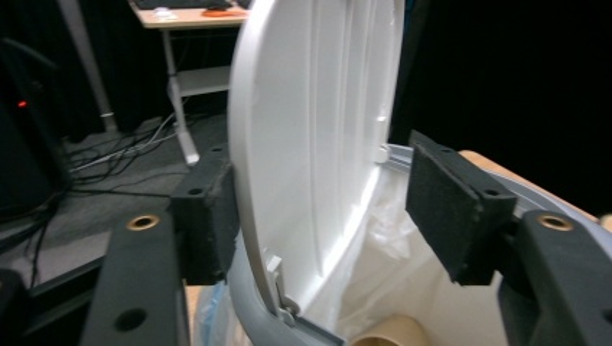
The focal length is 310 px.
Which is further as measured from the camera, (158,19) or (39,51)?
(39,51)

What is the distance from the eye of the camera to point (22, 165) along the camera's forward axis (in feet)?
3.763

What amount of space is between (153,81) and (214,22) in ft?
2.382

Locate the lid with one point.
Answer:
(318,108)

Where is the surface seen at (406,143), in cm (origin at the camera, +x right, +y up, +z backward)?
(54.6, 15.6, -167.7)

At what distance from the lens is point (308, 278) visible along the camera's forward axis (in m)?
0.156

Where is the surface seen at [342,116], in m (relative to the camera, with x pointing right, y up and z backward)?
(0.020, 0.030, -0.164)

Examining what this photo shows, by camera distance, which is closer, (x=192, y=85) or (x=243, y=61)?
(x=243, y=61)

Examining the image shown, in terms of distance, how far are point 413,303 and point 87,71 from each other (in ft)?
6.669

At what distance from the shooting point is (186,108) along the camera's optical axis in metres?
2.104

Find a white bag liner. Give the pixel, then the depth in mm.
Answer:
(390, 253), 250 mm

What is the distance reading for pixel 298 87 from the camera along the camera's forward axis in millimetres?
106

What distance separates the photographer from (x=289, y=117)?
0.105 metres

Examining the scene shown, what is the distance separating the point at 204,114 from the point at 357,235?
216.7cm

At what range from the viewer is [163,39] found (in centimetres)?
155.5

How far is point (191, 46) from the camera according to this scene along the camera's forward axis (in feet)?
6.074

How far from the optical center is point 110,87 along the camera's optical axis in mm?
1745

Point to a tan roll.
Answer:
[383,336]

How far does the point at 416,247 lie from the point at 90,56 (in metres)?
2.001
